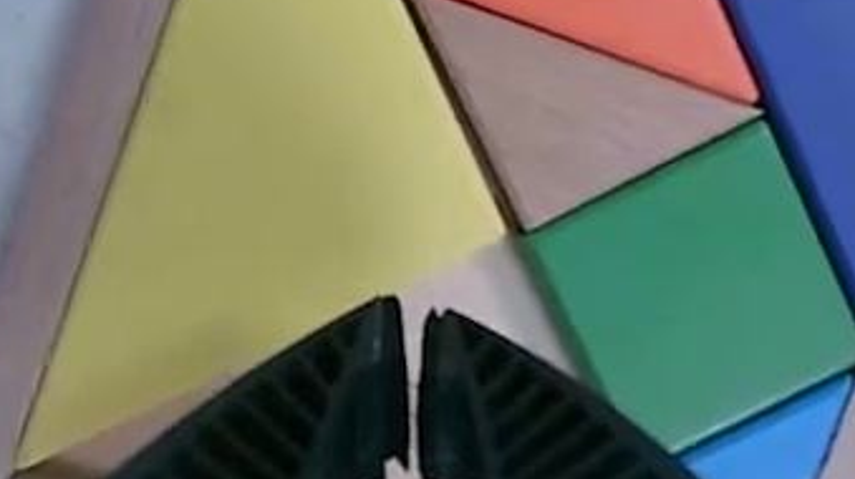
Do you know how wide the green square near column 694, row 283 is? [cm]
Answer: It's about 3.6 centimeters across.
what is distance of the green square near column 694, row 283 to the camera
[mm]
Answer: The depth is 153 millimeters.
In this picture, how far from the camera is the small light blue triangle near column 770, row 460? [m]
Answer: About 0.156 meters.
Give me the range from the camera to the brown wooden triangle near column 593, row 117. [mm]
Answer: That's 152 millimeters.
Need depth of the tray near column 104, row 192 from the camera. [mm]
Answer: About 151 millimeters from the camera.
